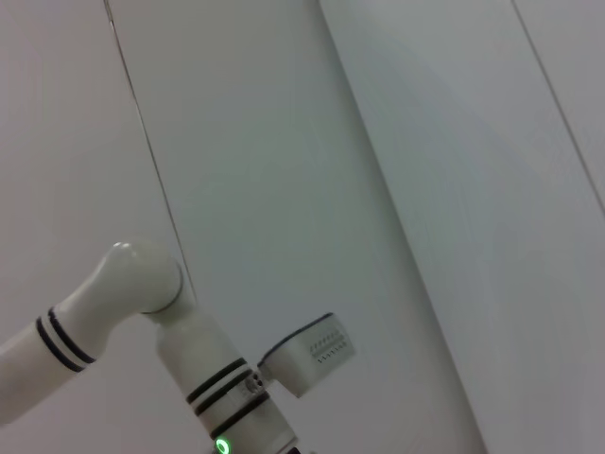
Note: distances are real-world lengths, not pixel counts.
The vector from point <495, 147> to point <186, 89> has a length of 50 cm.
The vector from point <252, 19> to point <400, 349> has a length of 62 cm.
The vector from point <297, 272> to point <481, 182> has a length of 33 cm.
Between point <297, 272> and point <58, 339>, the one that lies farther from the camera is point <297, 272>.
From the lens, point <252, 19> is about 100 cm away.
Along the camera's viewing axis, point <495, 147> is 73 cm out.
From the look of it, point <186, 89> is 95 cm from the camera.
